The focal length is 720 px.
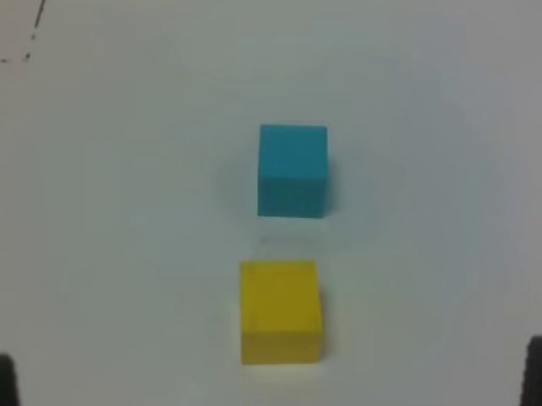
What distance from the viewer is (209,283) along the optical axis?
0.406 m

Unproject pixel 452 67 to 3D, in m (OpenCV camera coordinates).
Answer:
(0.128, -0.096, 0.519)

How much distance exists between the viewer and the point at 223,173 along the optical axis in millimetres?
459

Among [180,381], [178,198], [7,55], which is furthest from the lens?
[7,55]

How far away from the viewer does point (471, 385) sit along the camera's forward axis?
1.207 ft

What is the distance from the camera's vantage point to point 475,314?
1.289 ft

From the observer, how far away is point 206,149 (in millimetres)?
472

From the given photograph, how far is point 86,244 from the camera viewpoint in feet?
1.387

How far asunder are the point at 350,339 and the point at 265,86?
0.206 metres

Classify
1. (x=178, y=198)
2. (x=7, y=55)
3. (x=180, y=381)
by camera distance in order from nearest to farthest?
(x=180, y=381) → (x=178, y=198) → (x=7, y=55)

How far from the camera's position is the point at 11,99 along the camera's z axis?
0.502 metres

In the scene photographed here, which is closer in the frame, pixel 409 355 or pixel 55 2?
pixel 409 355

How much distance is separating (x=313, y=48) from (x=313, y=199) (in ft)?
0.528

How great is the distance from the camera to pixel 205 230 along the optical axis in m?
0.430

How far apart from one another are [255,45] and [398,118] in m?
0.125

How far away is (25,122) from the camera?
488mm

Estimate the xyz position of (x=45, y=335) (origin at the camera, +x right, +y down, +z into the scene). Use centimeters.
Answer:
(-12.2, 7.2, 38.5)

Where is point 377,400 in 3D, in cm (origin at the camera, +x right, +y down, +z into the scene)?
(5.3, 9.9, 36.3)

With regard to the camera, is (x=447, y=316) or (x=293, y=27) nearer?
(x=447, y=316)

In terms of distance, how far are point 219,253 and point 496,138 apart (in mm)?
197

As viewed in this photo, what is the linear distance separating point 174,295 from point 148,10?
0.268m

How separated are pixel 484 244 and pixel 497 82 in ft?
0.463

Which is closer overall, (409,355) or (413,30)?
(409,355)
